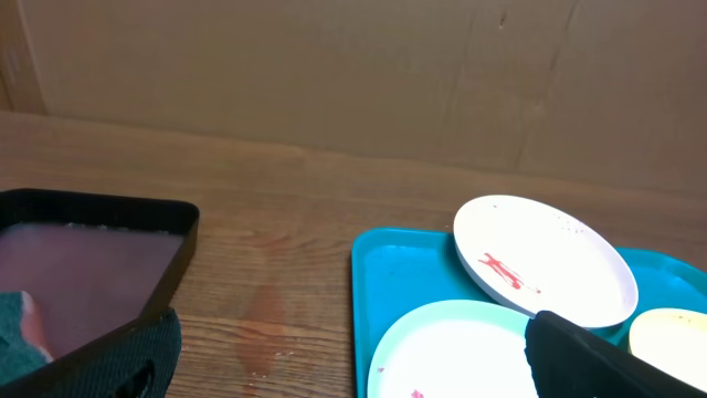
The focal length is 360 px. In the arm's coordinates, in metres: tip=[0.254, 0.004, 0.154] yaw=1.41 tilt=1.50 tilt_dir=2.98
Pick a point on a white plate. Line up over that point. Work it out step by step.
White plate: at (544, 264)
Where the gripper would land: below the image
Gap right in the image ~ 0.235 m
Gap up in the image ~ 0.246 m
Image right, in the arm's axes = (cos(yaw), sin(yaw)) = (cos(1.41), sin(1.41)) = (0.160, 0.987)
Image up, in the arm's axes = (-sin(yaw), cos(yaw)) = (-0.987, 0.160)
Move = gap right * image right + gap up * image up = 0.235 * (0.160, 0.987) + 0.246 * (-0.987, 0.160) = (-0.205, 0.271) m
Goal = tip + move = (0.254, 0.004) + (-0.205, 0.271) = (0.049, 0.275) m
Distance to move = sqrt((-0.205)**2 + 0.271**2) = 0.340 m
Lined up before moving (within 0.02 m)? 0.340 >= 0.02, so no
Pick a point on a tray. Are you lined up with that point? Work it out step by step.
Tray: at (409, 274)
Where the gripper would land: below the image
Gap right in the image ~ 0.077 m
Gap up in the image ~ 0.210 m
Image right, in the arm's axes = (cos(yaw), sin(yaw)) = (cos(1.41), sin(1.41)) = (0.160, 0.987)
Image up, in the arm's axes = (-sin(yaw), cos(yaw)) = (-0.987, 0.160)
Move = gap right * image right + gap up * image up = 0.077 * (0.160, 0.987) + 0.210 * (-0.987, 0.160) = (-0.195, 0.110) m
Goal = tip + move = (0.254, 0.004) + (-0.195, 0.110) = (0.059, 0.114) m
Distance to move = sqrt((-0.195)**2 + 0.110**2) = 0.224 m
Lined up (within 0.02 m)? 0.224 >= 0.02, so no
